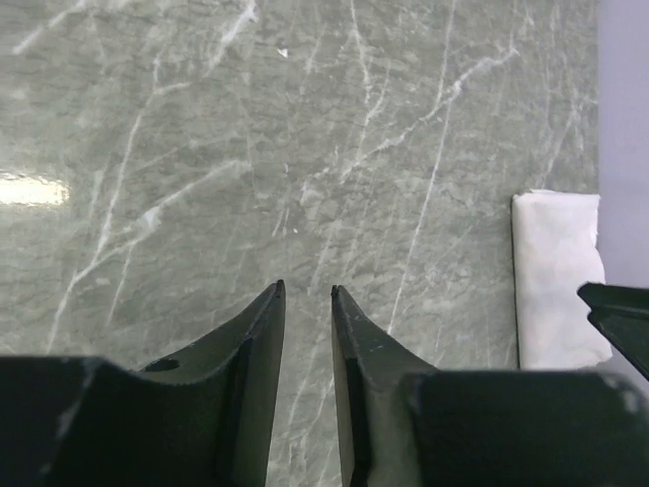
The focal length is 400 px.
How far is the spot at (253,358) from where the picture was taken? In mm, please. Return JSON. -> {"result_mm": 92}
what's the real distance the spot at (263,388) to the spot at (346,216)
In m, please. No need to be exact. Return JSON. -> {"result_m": 0.29}
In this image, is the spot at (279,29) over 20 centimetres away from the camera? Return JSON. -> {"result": true}
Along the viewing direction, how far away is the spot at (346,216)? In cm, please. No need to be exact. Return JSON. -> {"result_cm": 39}
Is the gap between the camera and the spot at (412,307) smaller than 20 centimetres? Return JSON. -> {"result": false}
